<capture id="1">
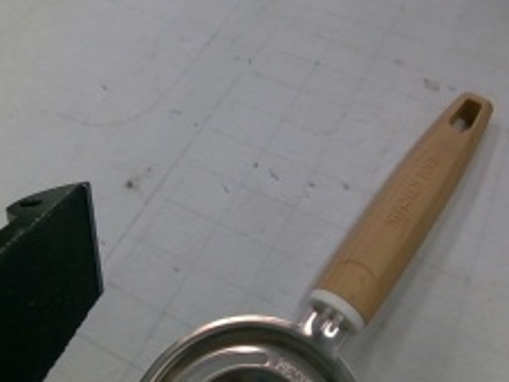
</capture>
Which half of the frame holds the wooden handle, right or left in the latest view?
right
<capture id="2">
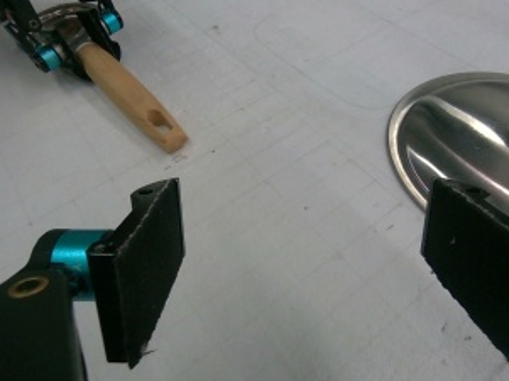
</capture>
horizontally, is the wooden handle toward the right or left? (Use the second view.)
left
